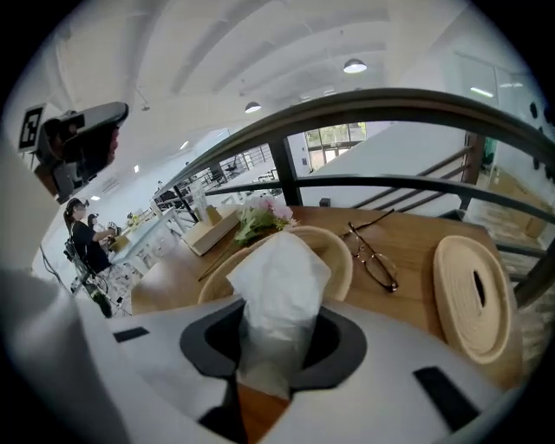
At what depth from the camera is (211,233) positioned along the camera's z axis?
39.7 cm

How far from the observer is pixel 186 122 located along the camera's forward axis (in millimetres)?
3117

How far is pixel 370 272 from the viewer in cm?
18.6

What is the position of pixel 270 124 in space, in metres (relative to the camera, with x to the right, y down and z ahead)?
(-0.023, -0.288, 0.320)

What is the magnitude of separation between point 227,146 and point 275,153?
0.20 metres

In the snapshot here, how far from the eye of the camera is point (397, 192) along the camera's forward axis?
123.1cm

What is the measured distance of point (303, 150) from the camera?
7.17 meters

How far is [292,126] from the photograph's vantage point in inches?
12.03

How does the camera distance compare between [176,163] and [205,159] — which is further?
[176,163]

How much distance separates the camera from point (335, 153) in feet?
21.94

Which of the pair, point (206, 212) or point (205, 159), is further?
point (205, 159)

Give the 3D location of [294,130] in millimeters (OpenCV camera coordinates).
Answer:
(44, -260, 313)

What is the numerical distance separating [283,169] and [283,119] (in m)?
0.18

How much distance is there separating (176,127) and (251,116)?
3.06m

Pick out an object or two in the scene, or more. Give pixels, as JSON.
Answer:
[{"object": "crumpled white tissue", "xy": [280, 285]}]

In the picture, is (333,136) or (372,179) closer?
(372,179)

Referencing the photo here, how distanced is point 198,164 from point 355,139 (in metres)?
7.72

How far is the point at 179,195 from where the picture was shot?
1238 millimetres
